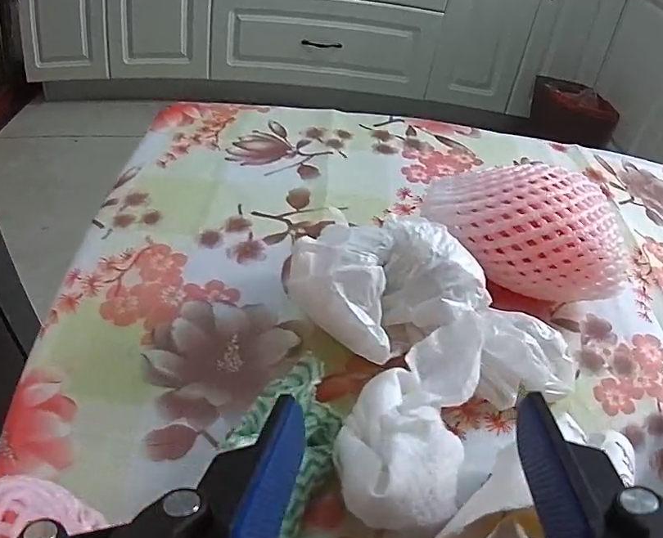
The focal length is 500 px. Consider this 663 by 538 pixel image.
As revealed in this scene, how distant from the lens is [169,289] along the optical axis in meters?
0.263

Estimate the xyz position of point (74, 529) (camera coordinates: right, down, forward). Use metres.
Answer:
(-0.078, 0.074, 0.120)

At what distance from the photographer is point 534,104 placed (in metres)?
1.542

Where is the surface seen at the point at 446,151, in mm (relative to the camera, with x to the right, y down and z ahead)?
(90, -95, 389)

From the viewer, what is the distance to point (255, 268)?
0.280 m

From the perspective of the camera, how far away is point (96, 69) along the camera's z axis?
5.192ft

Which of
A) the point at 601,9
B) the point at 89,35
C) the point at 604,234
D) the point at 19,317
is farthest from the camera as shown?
the point at 89,35

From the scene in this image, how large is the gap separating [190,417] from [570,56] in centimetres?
172.4

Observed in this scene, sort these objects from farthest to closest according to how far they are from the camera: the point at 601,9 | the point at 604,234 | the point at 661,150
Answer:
the point at 601,9, the point at 661,150, the point at 604,234

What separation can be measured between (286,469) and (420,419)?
0.255ft

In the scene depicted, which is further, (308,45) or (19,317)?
(308,45)

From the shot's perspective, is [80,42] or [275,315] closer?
[275,315]

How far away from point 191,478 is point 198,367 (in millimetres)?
56

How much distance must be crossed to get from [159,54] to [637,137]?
157.6 cm

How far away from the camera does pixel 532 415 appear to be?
10.3 centimetres

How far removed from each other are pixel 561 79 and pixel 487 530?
5.730ft

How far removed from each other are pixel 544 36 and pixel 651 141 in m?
0.515

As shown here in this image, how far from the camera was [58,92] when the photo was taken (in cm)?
165.6

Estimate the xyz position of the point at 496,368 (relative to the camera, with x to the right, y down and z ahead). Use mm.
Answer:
(72, 44, 212)

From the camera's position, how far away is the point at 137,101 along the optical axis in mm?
1694

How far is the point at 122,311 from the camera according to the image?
24.9 cm

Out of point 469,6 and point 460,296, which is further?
point 469,6

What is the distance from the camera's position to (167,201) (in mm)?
315
